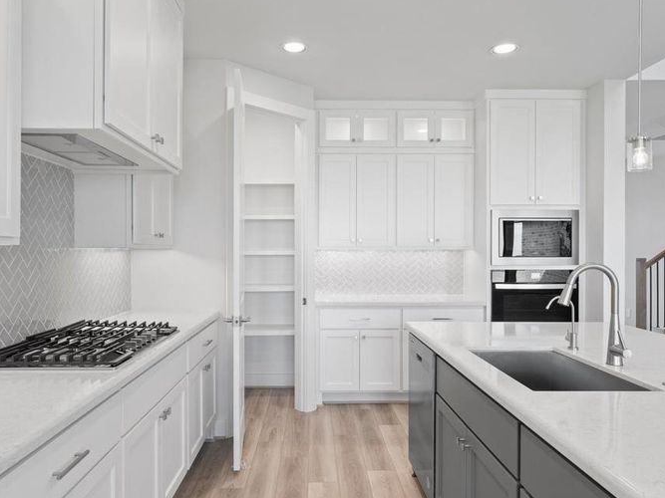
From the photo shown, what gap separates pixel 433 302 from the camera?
13.6ft

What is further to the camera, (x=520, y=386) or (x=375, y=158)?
(x=375, y=158)

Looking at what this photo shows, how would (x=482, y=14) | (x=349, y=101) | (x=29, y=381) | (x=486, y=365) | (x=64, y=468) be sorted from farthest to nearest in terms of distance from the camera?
(x=349, y=101) > (x=482, y=14) > (x=486, y=365) > (x=29, y=381) > (x=64, y=468)

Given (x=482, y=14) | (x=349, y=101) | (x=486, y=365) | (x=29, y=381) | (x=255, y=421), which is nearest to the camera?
(x=29, y=381)

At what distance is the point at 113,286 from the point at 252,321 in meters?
1.85

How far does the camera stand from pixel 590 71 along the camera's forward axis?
3780 millimetres

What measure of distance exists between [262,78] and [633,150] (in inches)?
99.3

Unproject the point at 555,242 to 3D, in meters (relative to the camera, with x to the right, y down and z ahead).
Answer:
(1.91, -0.05, 4.20)

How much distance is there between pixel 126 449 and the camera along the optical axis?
1699mm

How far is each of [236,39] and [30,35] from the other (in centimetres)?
164

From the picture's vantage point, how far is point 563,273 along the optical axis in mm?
4200

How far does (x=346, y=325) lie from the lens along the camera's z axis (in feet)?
13.6

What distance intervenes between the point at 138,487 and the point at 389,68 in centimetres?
315

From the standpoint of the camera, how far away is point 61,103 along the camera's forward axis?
165 centimetres

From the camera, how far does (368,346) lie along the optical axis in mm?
4160

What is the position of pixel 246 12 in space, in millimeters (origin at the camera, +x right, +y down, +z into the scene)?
(-492, -1355, 2771)

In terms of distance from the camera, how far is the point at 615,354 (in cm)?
175

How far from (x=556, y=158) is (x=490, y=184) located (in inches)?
23.6

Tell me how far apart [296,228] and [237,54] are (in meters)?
1.38

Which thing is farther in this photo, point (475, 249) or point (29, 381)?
point (475, 249)

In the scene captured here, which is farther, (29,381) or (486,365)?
(486,365)

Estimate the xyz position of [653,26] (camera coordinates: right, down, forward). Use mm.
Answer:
(1959, -1360, 3037)

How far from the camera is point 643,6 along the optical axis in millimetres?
2787
